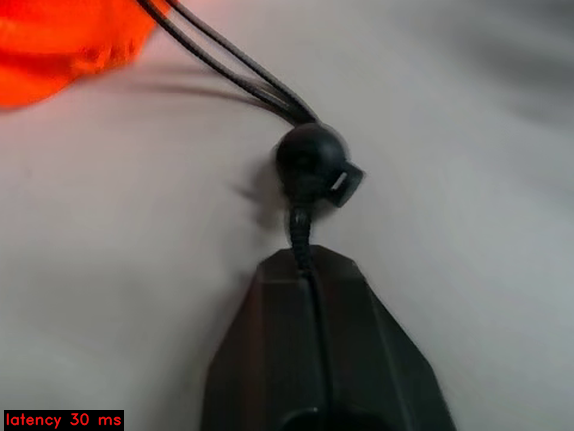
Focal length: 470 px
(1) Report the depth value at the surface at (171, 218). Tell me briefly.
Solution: 10.6 centimetres.
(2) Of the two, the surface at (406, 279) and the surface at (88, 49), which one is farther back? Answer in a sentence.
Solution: The surface at (88, 49) is deeper.
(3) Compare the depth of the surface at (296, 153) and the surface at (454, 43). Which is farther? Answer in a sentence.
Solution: That's the surface at (454, 43).
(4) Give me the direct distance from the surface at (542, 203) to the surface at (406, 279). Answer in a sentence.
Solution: I get 4.0 centimetres.
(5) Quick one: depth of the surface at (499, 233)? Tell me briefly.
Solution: Somewhere near 10.8 centimetres.
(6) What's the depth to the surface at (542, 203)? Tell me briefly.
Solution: Depth: 11.3 centimetres.
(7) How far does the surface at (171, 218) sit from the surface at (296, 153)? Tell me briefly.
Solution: approx 3.2 centimetres
